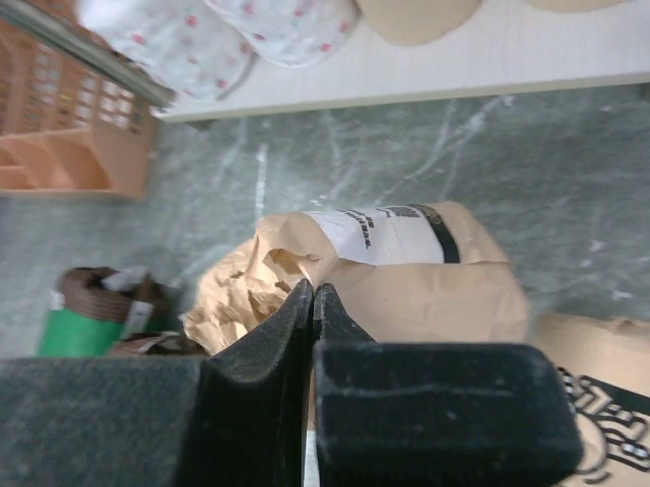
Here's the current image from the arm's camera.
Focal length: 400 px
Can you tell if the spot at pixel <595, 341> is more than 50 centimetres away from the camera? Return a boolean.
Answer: False
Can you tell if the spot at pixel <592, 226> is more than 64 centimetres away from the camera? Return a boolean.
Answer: False
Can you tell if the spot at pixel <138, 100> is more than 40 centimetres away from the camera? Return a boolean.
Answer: True
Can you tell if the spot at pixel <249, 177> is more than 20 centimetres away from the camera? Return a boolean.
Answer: True
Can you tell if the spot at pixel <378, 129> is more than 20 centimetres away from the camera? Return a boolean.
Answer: True
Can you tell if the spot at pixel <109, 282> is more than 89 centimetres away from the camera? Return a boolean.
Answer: False
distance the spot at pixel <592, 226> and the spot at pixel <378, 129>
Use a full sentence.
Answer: The 3D distance between the spot at pixel <592, 226> and the spot at pixel <378, 129> comes to 21.2 centimetres.
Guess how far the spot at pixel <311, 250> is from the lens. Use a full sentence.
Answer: From where the picture was taken, the spot at pixel <311, 250> is about 15.4 centimetres away.
